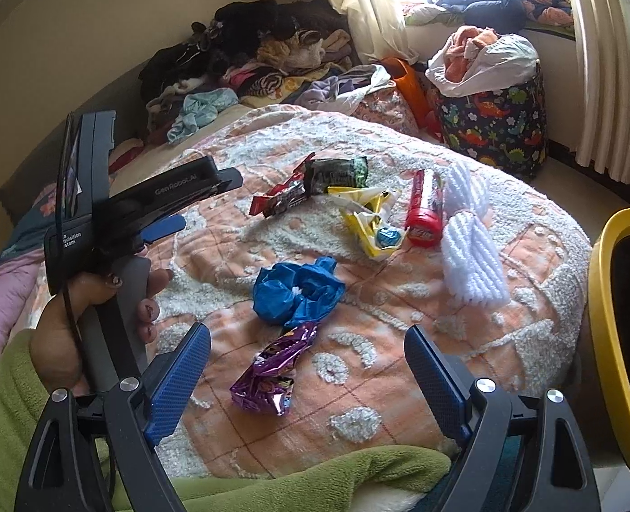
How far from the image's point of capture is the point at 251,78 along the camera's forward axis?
1369mm

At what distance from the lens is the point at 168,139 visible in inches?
41.44

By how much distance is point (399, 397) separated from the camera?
153 mm

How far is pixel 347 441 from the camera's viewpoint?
14.2cm

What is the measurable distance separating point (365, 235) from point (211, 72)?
1652 millimetres

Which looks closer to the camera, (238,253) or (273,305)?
(273,305)

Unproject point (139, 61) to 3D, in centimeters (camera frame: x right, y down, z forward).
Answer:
(-137.8, -154.3, 143.0)

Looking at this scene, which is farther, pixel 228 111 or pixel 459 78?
pixel 228 111

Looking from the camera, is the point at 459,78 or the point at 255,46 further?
the point at 255,46

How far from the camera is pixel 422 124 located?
4.492 feet

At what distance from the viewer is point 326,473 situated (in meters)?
0.101

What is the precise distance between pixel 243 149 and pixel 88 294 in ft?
1.616

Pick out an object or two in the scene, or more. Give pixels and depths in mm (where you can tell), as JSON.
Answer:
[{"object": "red tube", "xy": [422, 214], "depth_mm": 216}, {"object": "crumpled blue bag", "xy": [296, 291], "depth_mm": 215}, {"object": "dinosaur-print laundry basket", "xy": [496, 122], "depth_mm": 777}, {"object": "yellow-rimmed bin", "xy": [615, 320]}, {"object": "green towel", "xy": [292, 495]}, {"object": "purple foil wrapper", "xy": [272, 376], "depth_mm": 165}]

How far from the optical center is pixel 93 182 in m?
0.125

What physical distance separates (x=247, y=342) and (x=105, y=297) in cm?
11.5

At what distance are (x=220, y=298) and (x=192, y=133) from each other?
1.074 metres

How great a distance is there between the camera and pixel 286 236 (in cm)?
28.8

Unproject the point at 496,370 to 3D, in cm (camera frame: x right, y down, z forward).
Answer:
(12.6, 7.9, 14.9)
